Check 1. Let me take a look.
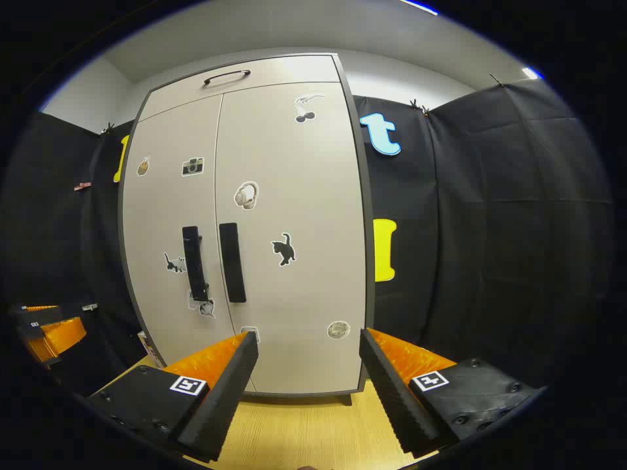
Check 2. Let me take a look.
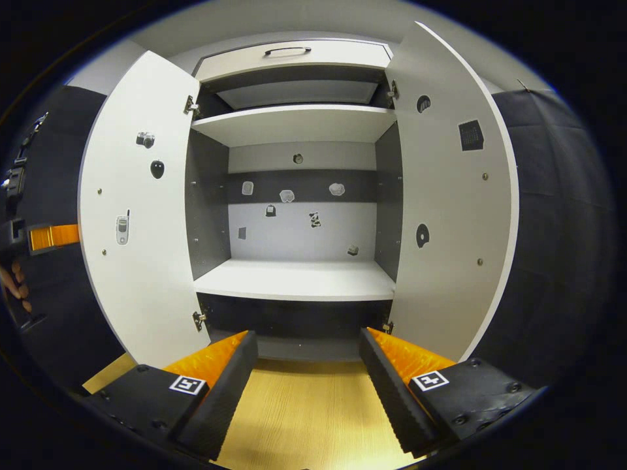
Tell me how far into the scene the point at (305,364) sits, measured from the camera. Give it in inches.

19.7

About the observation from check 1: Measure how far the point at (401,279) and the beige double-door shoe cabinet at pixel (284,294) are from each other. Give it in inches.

28.3

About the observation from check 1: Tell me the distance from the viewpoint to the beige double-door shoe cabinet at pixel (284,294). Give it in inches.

13.5

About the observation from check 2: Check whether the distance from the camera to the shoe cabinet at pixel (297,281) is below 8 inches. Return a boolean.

False

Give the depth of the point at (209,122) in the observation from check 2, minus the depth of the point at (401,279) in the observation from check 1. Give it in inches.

-19.3

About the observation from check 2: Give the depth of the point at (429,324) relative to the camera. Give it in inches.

9.9

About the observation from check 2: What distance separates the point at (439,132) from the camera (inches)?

8.6

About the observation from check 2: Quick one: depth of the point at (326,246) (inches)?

26.6

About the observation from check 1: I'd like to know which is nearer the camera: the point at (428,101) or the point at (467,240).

point at (467,240)

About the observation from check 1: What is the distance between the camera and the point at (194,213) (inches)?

13.3

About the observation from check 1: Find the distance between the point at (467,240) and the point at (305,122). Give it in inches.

32.5

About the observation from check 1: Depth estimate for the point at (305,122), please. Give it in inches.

12.5

